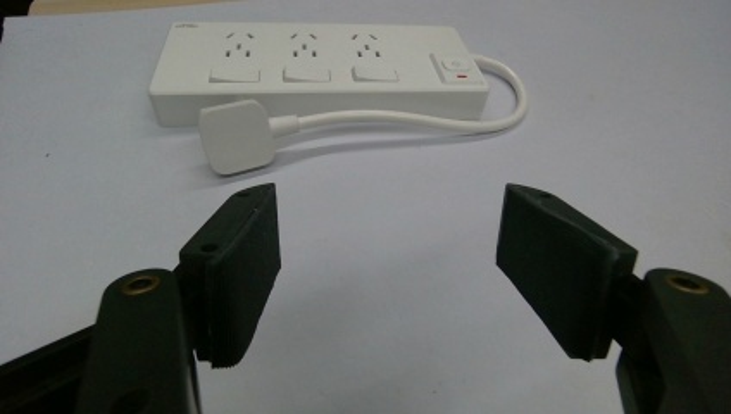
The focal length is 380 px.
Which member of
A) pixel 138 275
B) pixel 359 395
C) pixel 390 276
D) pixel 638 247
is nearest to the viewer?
pixel 138 275

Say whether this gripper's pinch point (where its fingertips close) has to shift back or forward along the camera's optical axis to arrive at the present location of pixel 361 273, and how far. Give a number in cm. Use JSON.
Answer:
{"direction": "forward", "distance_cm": 6.8}

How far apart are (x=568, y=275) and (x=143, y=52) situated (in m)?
0.32

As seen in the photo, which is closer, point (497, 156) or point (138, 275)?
point (138, 275)

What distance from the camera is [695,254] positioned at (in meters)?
0.21

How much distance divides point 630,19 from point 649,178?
25.6 cm

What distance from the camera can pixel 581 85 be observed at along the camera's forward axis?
0.30m

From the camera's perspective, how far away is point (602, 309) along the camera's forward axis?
0.07 metres

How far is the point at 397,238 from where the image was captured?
196mm

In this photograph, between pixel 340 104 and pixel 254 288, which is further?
pixel 340 104

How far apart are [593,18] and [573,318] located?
16.77 inches

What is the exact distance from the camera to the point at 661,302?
0.06 meters

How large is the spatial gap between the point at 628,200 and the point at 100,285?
288 millimetres

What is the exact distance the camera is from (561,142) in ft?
0.84

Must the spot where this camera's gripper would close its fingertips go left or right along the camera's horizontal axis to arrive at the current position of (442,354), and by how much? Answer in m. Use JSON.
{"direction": "right", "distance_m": 0.023}

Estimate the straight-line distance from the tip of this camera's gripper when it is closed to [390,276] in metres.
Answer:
0.07

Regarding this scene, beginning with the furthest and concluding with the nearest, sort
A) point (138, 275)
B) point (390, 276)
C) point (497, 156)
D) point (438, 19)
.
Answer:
1. point (438, 19)
2. point (497, 156)
3. point (390, 276)
4. point (138, 275)

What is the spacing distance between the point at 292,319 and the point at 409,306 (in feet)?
0.17

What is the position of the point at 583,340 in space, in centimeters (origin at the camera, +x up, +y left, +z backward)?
(-2.8, -4.6, -7.8)

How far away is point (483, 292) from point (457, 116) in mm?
128

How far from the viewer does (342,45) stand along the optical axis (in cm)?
26.3

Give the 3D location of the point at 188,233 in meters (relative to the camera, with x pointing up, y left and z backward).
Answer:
(-0.013, 0.088, -0.186)

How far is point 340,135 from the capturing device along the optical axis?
0.788ft

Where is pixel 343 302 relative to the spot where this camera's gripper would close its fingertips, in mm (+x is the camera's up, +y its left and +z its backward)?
(-36, 20, -58)

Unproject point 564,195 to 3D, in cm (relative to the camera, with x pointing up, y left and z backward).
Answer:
(0.7, -12.0, -22.5)

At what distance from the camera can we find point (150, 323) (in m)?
0.06

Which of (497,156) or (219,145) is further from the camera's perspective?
(497,156)
